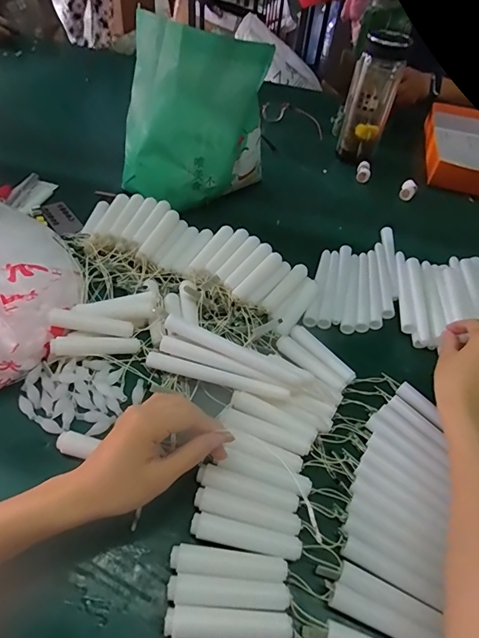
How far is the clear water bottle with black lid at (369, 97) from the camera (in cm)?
75.0
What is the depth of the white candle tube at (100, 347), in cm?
44.6
